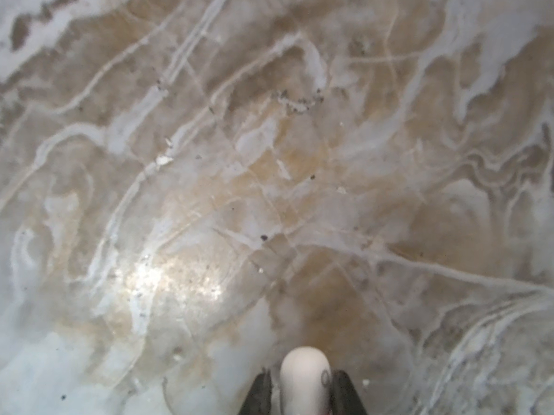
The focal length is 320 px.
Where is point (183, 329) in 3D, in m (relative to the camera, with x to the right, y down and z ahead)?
(-0.029, 0.036, 0.103)

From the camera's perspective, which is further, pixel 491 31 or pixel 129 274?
pixel 129 274

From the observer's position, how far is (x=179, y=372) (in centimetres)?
10.6

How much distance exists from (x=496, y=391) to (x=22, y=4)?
178 millimetres

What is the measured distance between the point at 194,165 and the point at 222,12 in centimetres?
4.0

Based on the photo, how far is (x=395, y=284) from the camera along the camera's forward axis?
0.095 metres

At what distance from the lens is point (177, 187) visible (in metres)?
0.096

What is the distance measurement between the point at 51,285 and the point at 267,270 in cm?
6.8

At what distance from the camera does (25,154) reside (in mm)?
98

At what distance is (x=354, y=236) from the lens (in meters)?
0.094

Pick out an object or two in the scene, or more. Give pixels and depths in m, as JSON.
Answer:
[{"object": "held earbud", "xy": [305, 395], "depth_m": 0.094}]

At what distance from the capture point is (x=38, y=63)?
93mm

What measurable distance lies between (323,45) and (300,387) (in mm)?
93

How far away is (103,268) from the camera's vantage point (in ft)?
0.335

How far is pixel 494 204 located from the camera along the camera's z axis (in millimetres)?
88

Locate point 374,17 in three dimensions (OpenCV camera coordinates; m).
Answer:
(0.027, -0.048, 0.083)

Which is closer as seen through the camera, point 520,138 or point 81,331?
point 520,138
